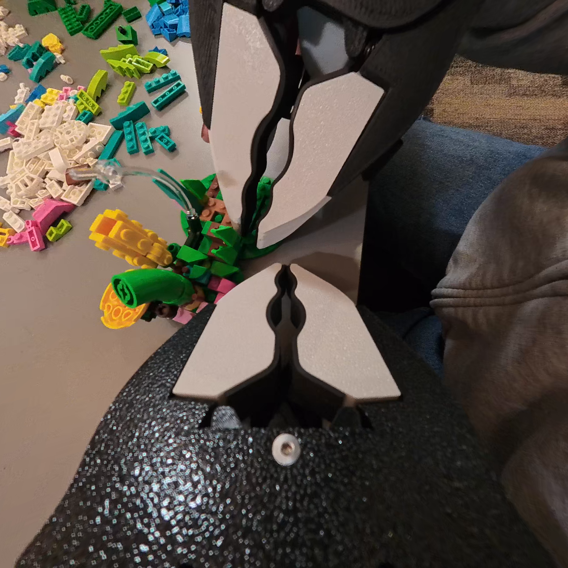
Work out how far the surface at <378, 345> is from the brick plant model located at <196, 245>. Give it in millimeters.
About 108 mm, straight-line.
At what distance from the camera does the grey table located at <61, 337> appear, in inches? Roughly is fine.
It's about 6 in away.
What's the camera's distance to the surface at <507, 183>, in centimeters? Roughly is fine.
Maybe 18 cm.
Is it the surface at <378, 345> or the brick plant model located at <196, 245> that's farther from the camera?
That's the brick plant model located at <196, 245>.
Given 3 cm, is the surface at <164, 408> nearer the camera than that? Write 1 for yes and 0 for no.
0
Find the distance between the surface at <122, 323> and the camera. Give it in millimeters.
I'd say 120 mm.
